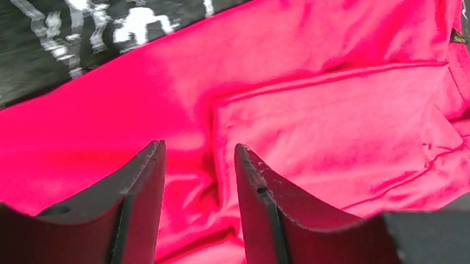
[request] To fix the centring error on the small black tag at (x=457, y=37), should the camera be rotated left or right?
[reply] Right.
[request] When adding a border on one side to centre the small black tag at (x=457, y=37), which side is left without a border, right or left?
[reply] Left.
